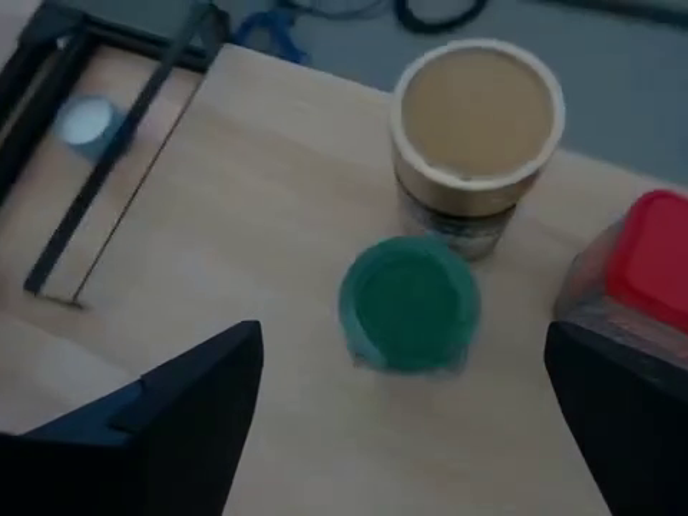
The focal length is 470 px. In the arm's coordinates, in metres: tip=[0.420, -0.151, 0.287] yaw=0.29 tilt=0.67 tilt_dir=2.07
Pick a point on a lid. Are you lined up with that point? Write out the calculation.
Lid: at (407, 293)
Spot straight below the gripper: (412, 353)
Error right in the image: about -0.001 m
Error up in the image: about 0.019 m
Image right, in the arm's axes = (cos(yaw), sin(yaw)) = (cos(0.29), sin(0.29)) = (0.958, 0.286)
Image up, in the arm's axes = (-sin(yaw), cos(yaw)) = (-0.286, 0.958)
Move = error right * image right + error up * image up = -0.001 * (0.958, 0.286) + 0.019 * (-0.286, 0.958) = (-0.006, 0.018) m
Target = tip + move = (0.420, -0.151) + (-0.006, 0.018) = (0.414, -0.133) m
Length of the move = sqrt((-0.006)^2 + 0.018^2) = 0.019 m
Lined up (within 0.02 m)? 0.019 < 0.02, so yes
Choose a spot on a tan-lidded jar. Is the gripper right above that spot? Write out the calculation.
Tan-lidded jar: at (478, 113)
Spot straight below the gripper: (412, 353)
Error right in the image: about 0.025 m
Error up in the image: about 0.080 m
Image right, in the arm's axes = (cos(yaw), sin(yaw)) = (cos(0.29), sin(0.29)) = (0.958, 0.286)
Image up, in the arm's axes = (-sin(yaw), cos(yaw)) = (-0.286, 0.958)
Move = error right * image right + error up * image up = 0.025 * (0.958, 0.286) + 0.080 * (-0.286, 0.958) = (0.001, 0.084) m
Target = tip + move = (0.420, -0.151) + (0.001, 0.084) = (0.421, -0.067) m
Length of the move = sqrt(0.001^2 + 0.084^2) = 0.084 m
Lined up (within 0.02 m)? 0.084 >= 0.02, so no
